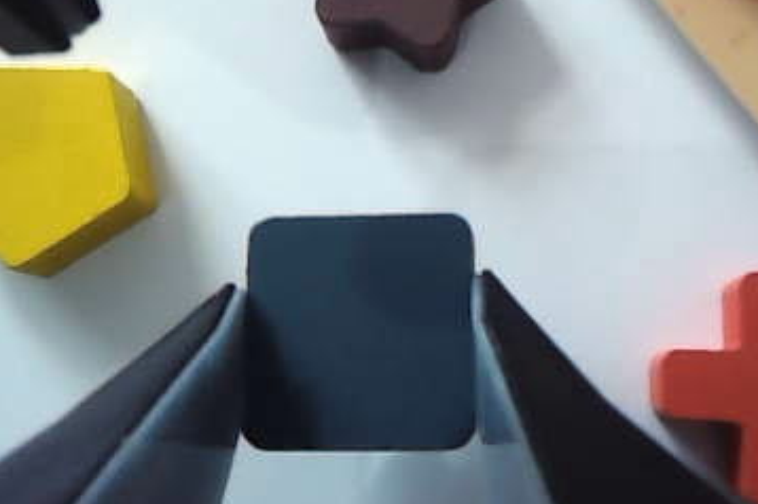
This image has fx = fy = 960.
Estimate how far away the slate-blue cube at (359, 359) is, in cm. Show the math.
Real span: about 2.7 cm
Edges: (359, 217), (359, 452)
Apparent span = 452 - 217 = 235 px
Distance = focal length * real span / apparent span = 960 * 2.7 / 235 = 11.0 cm
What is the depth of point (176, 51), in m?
0.178
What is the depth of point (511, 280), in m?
0.165
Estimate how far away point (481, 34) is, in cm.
17.3
